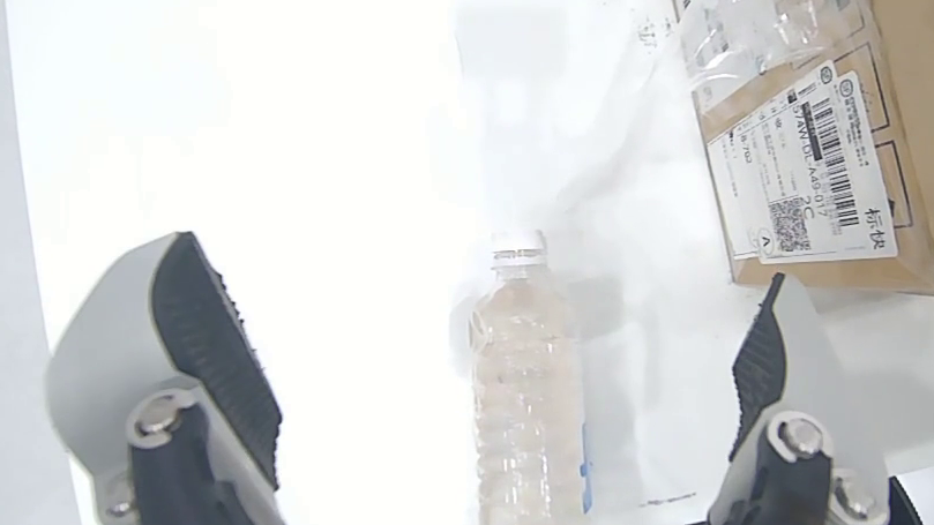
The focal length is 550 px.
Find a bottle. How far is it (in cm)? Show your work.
Pixel: (530, 424)
Edge pixels: (472, 406), (583, 401)
Apparent span = √((583 - 472)² + (406 - 401)²) = 111 px
Physical span ≈ 6.4 cm
Distance from the camera = focal length × physical span / apparent span = 550 × 6.4 / 111 = 31.7 cm
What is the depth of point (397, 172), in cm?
34.5
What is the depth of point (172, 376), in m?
0.089
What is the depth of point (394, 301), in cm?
34.2
